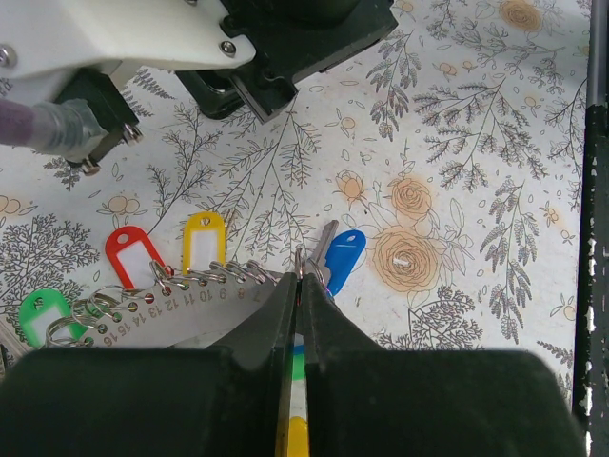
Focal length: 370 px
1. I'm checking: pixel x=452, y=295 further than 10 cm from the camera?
yes
